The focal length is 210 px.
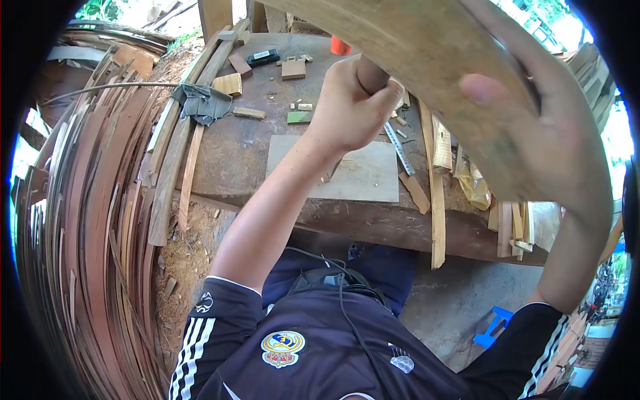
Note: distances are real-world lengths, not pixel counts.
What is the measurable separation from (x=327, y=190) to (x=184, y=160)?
399 mm

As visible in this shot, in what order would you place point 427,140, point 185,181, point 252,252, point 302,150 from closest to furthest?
point 302,150 → point 252,252 → point 185,181 → point 427,140

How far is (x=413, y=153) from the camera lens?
51.1 centimetres

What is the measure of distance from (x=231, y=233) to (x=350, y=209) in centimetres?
30.4

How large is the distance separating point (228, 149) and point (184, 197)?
169mm

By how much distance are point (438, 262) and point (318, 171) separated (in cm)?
41.1

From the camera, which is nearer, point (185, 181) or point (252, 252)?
point (252, 252)

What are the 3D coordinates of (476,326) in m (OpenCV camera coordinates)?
(1.191, 0.938, 1.055)

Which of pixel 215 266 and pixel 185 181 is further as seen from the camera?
pixel 185 181

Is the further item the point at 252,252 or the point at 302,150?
the point at 252,252

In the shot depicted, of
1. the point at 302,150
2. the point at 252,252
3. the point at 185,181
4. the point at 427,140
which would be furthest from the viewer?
the point at 427,140

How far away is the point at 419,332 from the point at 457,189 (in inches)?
42.14

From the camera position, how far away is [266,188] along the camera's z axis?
228mm

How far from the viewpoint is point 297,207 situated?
0.24m

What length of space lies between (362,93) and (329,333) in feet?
1.03

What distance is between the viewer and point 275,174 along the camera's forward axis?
225mm

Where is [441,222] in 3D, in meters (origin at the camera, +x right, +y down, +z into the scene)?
(0.299, 0.040, 0.458)

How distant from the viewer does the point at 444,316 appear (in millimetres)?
1099

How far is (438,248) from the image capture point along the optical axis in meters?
0.45

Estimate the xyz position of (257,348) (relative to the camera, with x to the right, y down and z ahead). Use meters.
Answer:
(-0.084, 0.181, 0.206)

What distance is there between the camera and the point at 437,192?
47.8 cm

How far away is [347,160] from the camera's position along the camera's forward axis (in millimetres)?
466

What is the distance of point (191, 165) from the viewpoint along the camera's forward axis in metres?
0.44
